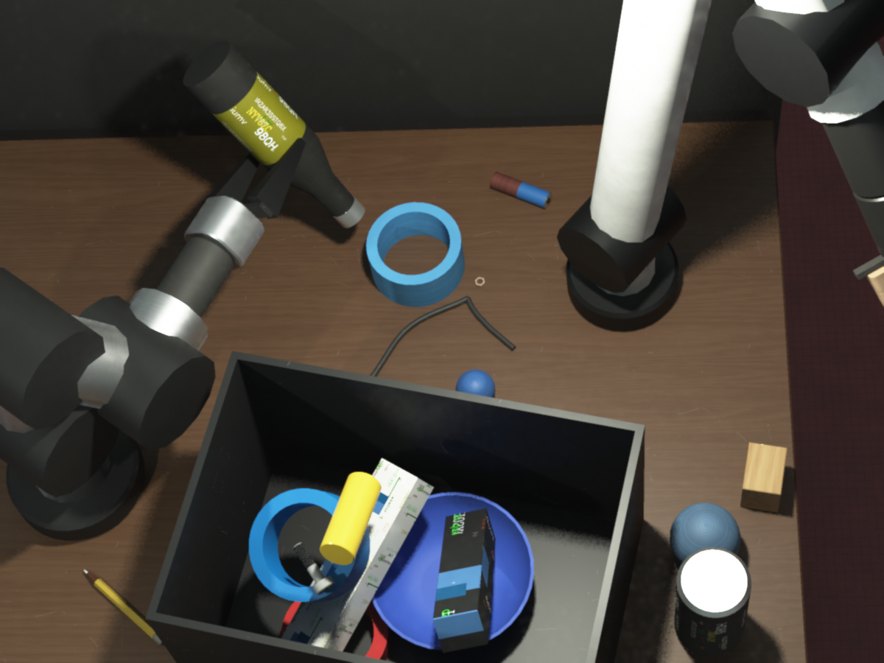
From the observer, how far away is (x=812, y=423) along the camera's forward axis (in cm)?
259.4

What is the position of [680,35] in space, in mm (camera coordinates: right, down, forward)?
(186, -231, 1467)

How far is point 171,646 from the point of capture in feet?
5.433

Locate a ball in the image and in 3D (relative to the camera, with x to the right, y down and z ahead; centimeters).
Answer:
[476, 383], at (3.4, 5.2, 187.0)

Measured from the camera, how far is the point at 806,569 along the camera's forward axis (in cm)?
249.7

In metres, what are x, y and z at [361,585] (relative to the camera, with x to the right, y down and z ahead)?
(-0.074, 0.234, 1.729)

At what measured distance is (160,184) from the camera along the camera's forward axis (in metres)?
2.062

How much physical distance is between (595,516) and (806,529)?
77.4 cm

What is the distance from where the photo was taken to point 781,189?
2770 millimetres

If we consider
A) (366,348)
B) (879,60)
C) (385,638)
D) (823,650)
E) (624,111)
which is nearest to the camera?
(879,60)

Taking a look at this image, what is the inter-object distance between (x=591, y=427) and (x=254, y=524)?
12.59 inches

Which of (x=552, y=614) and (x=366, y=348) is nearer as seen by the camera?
(x=552, y=614)

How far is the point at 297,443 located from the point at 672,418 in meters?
0.375

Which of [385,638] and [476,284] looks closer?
[385,638]

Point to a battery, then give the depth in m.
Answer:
(520,189), 1.996 m

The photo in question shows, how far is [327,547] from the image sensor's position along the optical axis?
1.638 m

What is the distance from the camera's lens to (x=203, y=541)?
1697 millimetres

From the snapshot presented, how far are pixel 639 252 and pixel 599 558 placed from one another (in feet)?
0.979

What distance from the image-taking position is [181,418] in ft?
5.782
